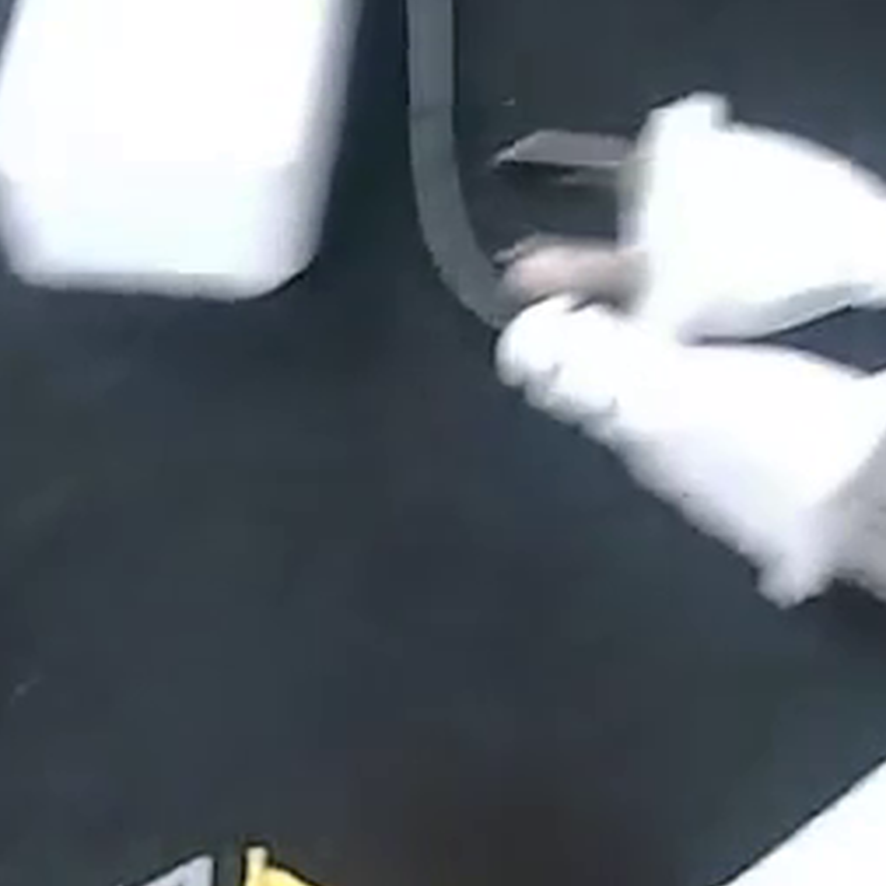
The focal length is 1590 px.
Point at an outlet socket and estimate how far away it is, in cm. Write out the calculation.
Pixel: (180, 43)
Endpoints: (6, 39), (348, 67)
Span in pixels = sqrt((348 - 6)^2 + (67 - 39)^2) = 343 px
Actual span: about 3.4 cm
Distance from the camera = focal length * actual span / span in pixels = 1590 * 3.4 / 343 = 15.8 cm
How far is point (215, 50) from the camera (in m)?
0.153
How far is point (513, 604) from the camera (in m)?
0.160
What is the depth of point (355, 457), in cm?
16.4
